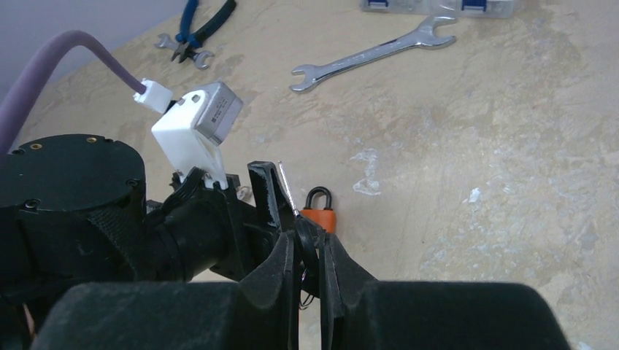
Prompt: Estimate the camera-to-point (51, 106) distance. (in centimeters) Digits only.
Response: 70.1

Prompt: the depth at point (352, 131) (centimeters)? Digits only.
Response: 39.7

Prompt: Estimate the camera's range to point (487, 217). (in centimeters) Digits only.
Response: 31.2

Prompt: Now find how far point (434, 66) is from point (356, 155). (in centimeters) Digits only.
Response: 14.4

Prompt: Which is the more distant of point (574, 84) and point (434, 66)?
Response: point (434, 66)

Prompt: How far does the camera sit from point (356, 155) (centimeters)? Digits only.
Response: 38.5

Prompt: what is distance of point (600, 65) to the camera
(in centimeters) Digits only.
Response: 31.6

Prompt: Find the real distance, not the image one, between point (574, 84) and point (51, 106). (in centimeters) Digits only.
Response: 93.8

